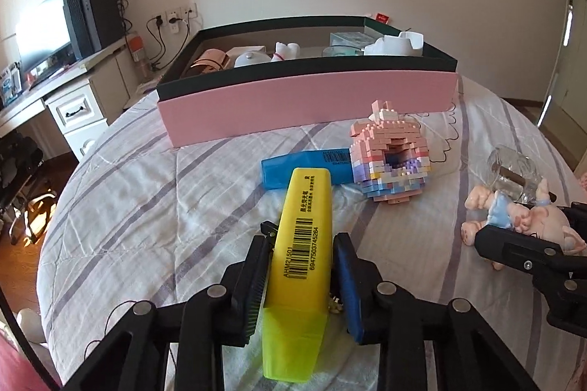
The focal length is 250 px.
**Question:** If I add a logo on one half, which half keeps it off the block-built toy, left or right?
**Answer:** left

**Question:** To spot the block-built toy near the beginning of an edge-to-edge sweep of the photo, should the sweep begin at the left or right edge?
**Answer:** right

